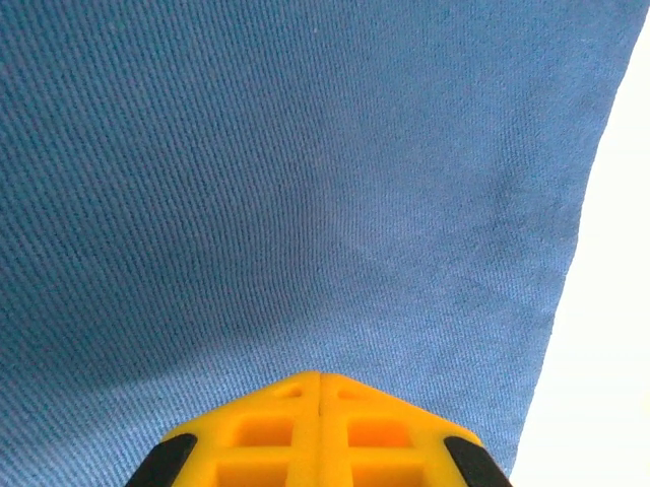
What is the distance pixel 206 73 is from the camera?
0.329ft

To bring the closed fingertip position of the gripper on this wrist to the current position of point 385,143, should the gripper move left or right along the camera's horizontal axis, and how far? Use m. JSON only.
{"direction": "right", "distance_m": 0.021}

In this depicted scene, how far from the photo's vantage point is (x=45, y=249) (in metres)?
0.09

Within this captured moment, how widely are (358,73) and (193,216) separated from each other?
6.4 centimetres

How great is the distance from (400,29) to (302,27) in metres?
0.03

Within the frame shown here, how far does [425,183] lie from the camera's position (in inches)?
5.43

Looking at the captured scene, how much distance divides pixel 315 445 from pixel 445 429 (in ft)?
0.07

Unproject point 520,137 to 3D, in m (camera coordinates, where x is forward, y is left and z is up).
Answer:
(0.155, -0.079, 0.043)

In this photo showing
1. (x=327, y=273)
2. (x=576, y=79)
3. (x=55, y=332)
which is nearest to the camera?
(x=55, y=332)

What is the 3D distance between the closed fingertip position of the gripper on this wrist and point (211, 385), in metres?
0.04

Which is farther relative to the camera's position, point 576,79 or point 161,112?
point 576,79

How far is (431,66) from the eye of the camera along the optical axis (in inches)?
5.11

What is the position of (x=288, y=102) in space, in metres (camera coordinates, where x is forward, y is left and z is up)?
(0.111, 0.008, 0.040)

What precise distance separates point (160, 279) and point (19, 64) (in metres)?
0.06

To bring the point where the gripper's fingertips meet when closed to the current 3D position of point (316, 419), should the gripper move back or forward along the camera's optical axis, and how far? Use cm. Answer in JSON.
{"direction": "back", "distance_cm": 2.4}

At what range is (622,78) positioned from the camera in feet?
0.58

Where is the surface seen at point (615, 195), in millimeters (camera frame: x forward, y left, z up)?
(195, -147, 25)

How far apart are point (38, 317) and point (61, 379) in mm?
17

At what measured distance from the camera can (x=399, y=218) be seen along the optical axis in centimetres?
13.6

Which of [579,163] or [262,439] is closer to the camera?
[262,439]

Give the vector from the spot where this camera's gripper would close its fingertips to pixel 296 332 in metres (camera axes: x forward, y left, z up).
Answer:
(0.031, 0.008, 0.008)

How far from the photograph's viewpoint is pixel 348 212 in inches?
4.98

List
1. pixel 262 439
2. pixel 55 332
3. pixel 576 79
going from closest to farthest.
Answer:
pixel 262 439 → pixel 55 332 → pixel 576 79

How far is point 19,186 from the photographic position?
0.09 m

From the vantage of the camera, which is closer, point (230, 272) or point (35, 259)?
point (35, 259)

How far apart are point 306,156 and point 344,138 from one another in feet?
0.05

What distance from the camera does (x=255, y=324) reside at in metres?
0.12
